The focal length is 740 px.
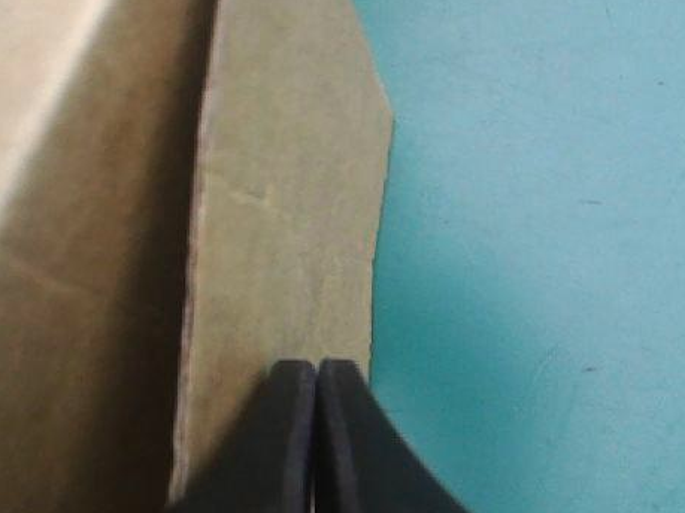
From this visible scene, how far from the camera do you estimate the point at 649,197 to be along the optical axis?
25.1 centimetres

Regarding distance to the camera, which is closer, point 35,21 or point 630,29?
point 35,21

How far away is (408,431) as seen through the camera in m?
0.261

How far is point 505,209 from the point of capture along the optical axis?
258 mm

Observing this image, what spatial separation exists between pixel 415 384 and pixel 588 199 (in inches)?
3.40

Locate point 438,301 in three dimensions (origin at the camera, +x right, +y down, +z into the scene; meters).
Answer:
(0.033, 0.016, 0.260)

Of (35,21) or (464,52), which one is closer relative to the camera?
(35,21)

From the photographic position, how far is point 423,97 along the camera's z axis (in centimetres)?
26.2

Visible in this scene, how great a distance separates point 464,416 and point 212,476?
186mm

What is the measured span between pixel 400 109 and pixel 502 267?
0.217 feet

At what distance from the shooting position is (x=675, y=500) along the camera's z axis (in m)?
0.249

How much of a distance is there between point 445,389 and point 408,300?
3.3cm

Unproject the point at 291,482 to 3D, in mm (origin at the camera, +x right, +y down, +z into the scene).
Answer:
(-6, 25, 84)

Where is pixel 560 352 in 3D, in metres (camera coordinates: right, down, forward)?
(0.073, 0.032, 0.255)

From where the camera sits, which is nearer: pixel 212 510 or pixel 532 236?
pixel 212 510

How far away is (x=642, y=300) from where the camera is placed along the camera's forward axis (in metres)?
0.251

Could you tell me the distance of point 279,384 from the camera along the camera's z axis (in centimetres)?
10.8

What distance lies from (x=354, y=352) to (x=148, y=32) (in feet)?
0.484

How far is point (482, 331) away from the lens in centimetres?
25.8

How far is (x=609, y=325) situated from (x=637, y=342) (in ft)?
0.033

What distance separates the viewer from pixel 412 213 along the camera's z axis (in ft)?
0.861
